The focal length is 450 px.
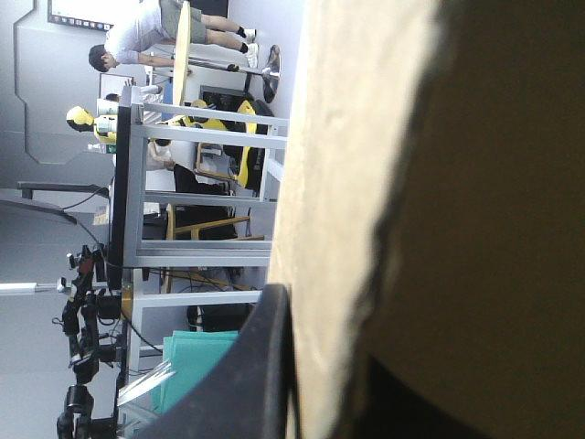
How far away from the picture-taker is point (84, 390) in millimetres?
2428

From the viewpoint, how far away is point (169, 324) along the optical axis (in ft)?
8.517

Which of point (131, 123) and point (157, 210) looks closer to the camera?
point (131, 123)

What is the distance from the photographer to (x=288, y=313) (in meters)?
0.100

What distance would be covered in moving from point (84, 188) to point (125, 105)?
69.5 centimetres

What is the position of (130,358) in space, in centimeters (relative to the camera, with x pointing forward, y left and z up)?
(228.9, 79.7, -80.9)

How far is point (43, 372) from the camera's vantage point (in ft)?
11.762

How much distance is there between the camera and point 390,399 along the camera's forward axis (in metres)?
0.067

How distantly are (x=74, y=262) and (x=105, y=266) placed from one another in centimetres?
35.8

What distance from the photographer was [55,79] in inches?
215.10

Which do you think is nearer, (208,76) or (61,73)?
(208,76)

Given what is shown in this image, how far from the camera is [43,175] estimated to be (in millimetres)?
5687

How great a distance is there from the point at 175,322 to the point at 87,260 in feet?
2.147

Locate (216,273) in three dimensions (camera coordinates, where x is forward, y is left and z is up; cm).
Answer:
(379.6, 61.1, -64.6)

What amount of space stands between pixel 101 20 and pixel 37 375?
4.024 meters

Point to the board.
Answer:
(338, 183)

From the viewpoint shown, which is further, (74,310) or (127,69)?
(127,69)

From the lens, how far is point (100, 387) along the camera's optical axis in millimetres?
2840
